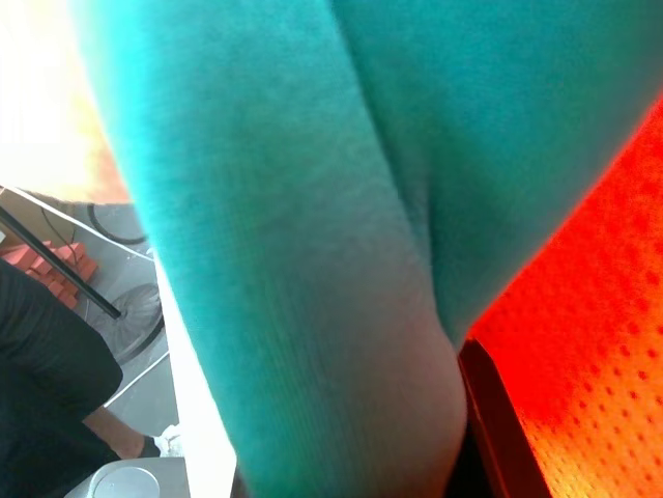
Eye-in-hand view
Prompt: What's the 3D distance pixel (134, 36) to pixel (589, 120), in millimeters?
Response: The 3D distance between pixel (134, 36) and pixel (589, 120) comes to 63 millimeters.

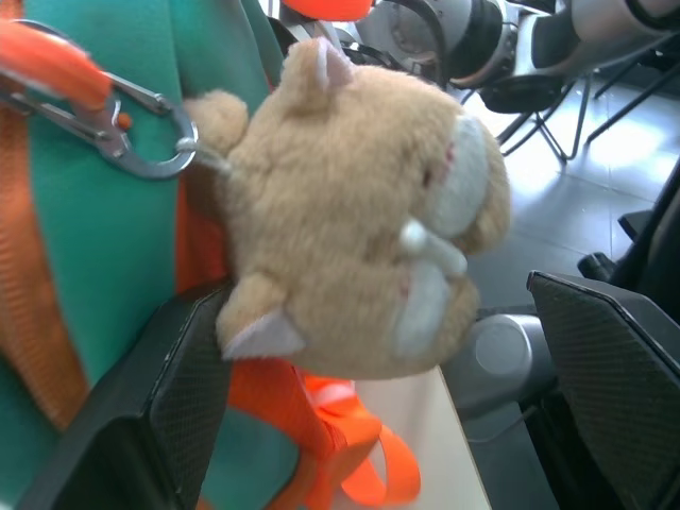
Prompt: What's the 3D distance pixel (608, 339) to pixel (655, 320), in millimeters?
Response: The 3D distance between pixel (608, 339) and pixel (655, 320) comes to 8 millimeters.

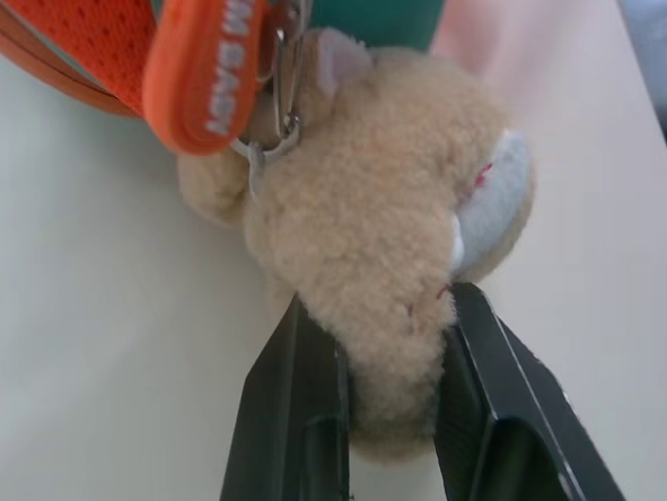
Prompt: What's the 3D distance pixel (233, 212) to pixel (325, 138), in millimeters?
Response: The 3D distance between pixel (233, 212) and pixel (325, 138) comes to 36 millimeters.

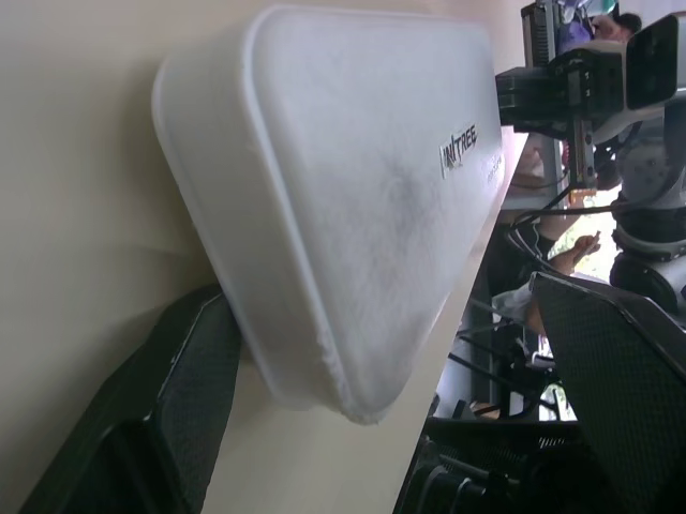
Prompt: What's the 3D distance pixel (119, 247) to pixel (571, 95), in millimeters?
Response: The 3D distance between pixel (119, 247) and pixel (571, 95) comes to 253 millimeters.

